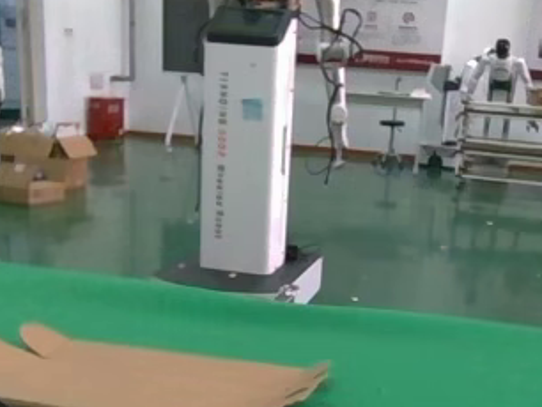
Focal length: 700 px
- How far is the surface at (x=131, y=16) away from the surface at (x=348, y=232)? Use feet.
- 13.4 ft
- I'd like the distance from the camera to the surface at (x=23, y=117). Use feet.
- 22.1 ft
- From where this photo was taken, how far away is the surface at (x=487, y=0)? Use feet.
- 20.5 ft
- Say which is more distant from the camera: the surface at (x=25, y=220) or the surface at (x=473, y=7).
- The surface at (x=473, y=7)
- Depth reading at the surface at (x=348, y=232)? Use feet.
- 14.5 ft
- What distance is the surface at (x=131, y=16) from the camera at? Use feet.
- 24.4 ft
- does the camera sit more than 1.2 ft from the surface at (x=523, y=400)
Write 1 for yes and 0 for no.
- 1
